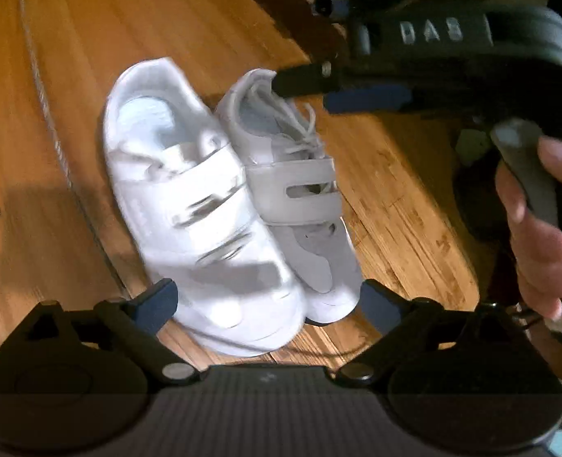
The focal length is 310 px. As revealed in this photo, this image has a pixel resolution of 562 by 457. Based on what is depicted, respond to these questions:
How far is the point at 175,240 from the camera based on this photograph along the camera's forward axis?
21.2 cm

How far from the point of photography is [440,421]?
0.139 ft

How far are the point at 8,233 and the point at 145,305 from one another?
0.209m

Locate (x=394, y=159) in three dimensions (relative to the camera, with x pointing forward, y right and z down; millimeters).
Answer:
(520, 208, -124)

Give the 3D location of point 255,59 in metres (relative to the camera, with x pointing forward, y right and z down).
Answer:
(0.439, -0.040, -0.271)

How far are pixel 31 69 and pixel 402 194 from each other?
58.8 centimetres

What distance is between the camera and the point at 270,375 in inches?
2.45

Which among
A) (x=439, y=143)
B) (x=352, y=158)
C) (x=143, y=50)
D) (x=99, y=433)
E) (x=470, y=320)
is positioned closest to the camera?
(x=99, y=433)

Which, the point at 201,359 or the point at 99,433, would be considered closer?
the point at 99,433

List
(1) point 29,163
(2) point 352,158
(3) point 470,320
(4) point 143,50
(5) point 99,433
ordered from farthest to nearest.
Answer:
(2) point 352,158
(4) point 143,50
(1) point 29,163
(3) point 470,320
(5) point 99,433

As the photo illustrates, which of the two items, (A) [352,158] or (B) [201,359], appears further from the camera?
(A) [352,158]

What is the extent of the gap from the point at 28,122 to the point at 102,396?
1.076ft

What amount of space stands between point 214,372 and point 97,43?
437mm

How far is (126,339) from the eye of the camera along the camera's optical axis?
7.0cm

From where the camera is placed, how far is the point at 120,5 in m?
0.344

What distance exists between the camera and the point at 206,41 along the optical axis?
0.403m

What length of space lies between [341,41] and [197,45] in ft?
0.767

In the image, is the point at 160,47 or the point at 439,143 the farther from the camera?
the point at 439,143

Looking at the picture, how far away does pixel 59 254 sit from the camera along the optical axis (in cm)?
21.3

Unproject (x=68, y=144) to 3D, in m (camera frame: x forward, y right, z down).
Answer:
(0.247, -0.216, -0.084)

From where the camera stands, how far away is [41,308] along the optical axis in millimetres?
74

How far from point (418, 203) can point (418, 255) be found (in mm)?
106

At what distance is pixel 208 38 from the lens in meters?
0.408
